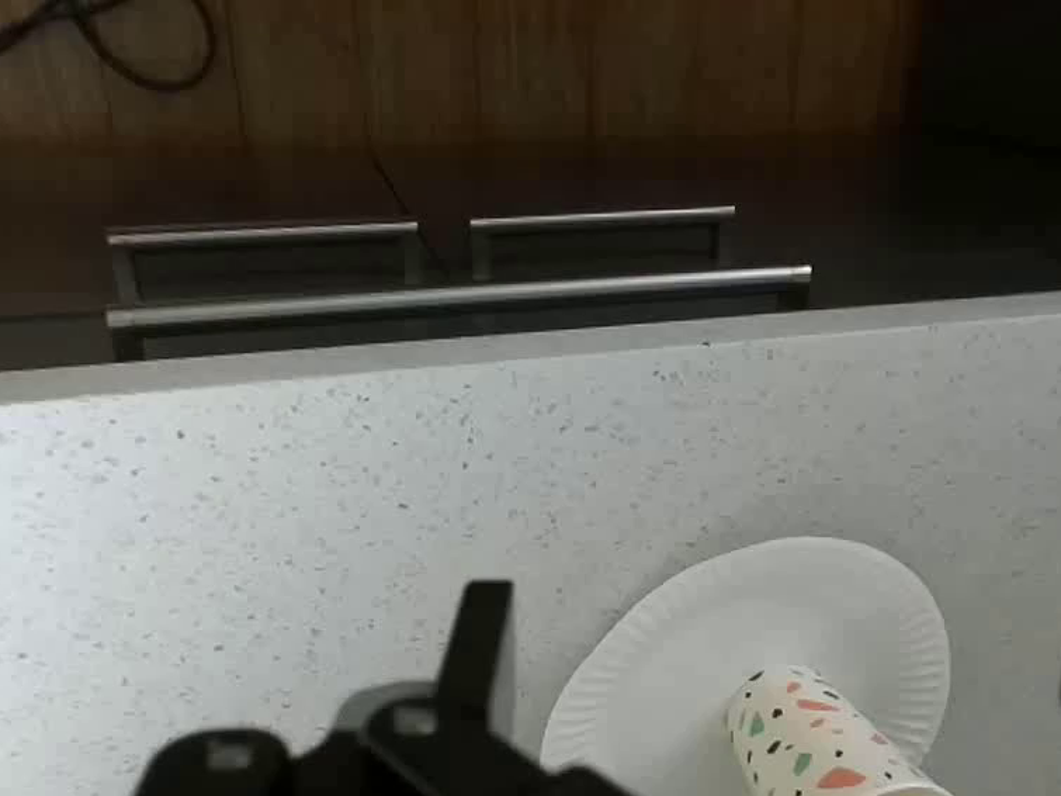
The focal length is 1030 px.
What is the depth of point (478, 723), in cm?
11.9
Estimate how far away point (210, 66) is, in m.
1.21
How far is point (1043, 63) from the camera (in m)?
1.18
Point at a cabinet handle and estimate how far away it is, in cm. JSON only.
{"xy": [207, 314], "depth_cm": 44.9}
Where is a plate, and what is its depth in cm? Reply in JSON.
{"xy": [812, 602], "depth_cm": 50.8}
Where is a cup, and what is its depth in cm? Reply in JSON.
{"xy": [838, 785], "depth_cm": 44.0}
